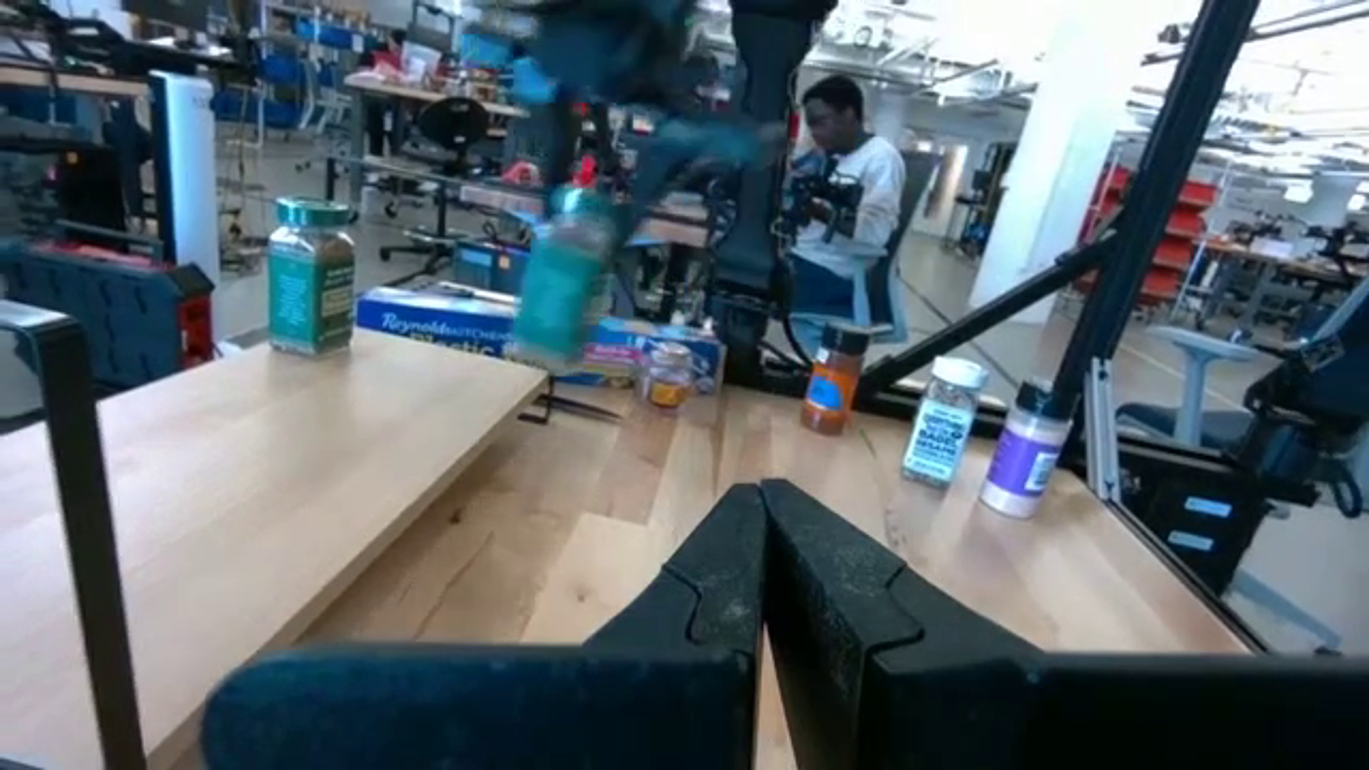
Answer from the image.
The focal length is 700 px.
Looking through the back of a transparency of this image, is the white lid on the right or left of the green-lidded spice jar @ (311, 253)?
left
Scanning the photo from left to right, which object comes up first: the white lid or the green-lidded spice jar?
the green-lidded spice jar
